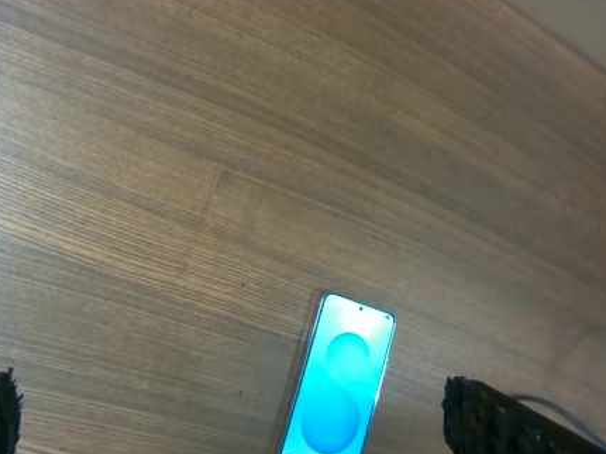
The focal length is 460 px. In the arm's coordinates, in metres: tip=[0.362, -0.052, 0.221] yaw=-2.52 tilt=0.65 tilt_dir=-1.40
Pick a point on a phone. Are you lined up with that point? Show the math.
Phone: pixel (338, 391)
Going straight down, the gripper lands at: (131, 324)
Offset right in the image: about 0.161 m
Offset up in the image: about -0.054 m
Image right, in the arm's axes = (cos(yaw), sin(yaw)) = (cos(-2.52), sin(-2.52)) = (-0.813, -0.582)
Image up, in the arm's axes = (-sin(yaw), cos(yaw)) = (0.582, -0.813)
Move = offset right * image right + offset up * image up = 0.161 * (-0.813, -0.582) + (-0.054) * (0.582, -0.813) = (-0.162, -0.050) m
Target = tip + move = (0.362, -0.052) + (-0.162, -0.050) = (0.200, -0.102) m
Length of the move = sqrt((-0.162)^2 + (-0.050)^2) = 0.170 m
Lined up (within 0.02 m)? 0.170 >= 0.02, so no
